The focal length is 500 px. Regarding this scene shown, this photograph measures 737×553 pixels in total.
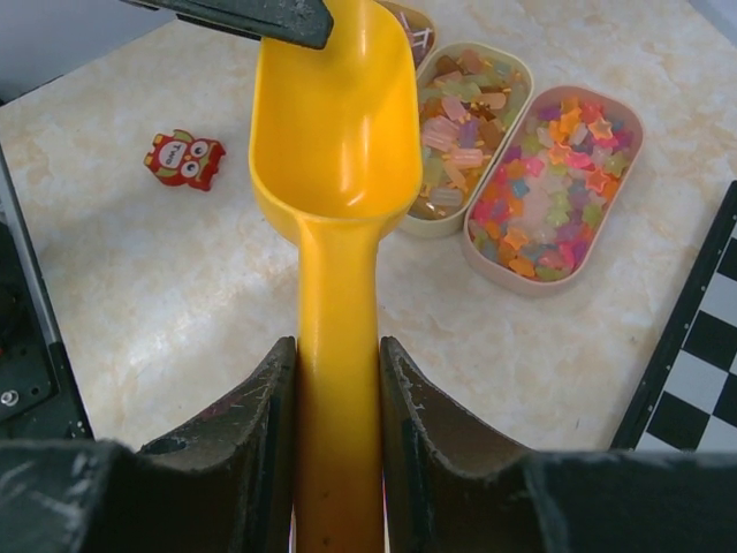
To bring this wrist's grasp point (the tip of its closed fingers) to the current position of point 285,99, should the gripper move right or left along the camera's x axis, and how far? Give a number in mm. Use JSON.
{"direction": "left", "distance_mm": 23}

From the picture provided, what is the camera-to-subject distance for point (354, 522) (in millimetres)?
120

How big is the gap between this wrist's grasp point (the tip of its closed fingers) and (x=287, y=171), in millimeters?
66

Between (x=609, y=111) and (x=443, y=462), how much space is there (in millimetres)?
463

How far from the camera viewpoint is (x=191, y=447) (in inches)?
2.76

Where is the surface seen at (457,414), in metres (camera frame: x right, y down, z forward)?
(0.016, 0.025, 0.092)

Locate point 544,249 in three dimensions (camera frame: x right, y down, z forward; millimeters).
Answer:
(148, -23, 423)

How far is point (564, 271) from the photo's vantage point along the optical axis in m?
0.410

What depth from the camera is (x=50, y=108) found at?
21.32 inches

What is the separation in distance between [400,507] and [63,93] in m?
0.625

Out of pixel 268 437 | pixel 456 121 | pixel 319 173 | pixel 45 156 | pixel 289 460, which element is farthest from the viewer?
pixel 45 156

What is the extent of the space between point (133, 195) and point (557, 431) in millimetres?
450

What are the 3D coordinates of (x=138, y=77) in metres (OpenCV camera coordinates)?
(-0.256, -0.221, 0.545)

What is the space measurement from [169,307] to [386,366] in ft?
1.251

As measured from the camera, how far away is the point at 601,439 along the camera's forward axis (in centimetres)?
38.9

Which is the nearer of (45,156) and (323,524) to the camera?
(323,524)

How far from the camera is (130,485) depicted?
0.036 m

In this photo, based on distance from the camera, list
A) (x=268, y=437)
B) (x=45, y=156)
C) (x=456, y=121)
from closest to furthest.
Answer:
(x=268, y=437)
(x=456, y=121)
(x=45, y=156)

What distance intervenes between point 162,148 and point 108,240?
0.346 ft

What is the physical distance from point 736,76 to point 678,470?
0.594m

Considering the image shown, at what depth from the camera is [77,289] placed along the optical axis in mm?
468

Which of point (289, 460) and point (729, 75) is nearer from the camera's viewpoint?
point (289, 460)

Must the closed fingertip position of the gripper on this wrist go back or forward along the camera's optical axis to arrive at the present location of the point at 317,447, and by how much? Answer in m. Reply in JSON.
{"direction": "back", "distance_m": 0.026}

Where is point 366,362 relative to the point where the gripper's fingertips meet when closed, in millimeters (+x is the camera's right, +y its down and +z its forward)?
(7, 1, -18)

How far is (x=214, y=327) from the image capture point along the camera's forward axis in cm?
44.4

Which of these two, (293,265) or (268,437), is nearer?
(268,437)

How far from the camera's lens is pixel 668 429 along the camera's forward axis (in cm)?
36.8
